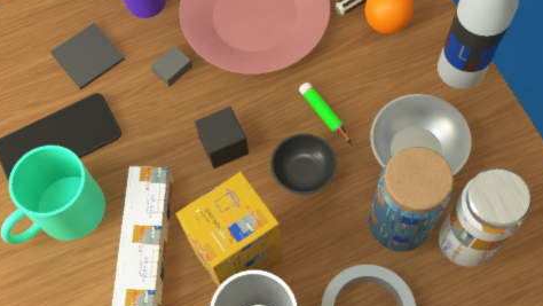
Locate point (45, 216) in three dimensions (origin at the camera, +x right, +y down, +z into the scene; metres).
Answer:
(-0.241, 0.067, 0.728)

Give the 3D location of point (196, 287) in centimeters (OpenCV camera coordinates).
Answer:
(-8.6, 15.3, 77.8)

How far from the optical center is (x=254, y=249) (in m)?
0.679

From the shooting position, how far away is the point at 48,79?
2.949 ft

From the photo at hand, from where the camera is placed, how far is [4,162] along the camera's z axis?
84.3 cm

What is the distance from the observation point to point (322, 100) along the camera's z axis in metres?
0.857

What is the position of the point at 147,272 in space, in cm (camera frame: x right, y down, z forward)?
(-13.6, 13.1, 74.7)

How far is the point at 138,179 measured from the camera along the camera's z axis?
79.3 centimetres

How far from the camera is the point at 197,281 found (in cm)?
78.0

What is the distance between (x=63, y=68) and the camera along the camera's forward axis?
899 millimetres

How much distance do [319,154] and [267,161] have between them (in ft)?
0.207

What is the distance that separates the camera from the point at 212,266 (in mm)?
645

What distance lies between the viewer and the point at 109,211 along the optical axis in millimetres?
820
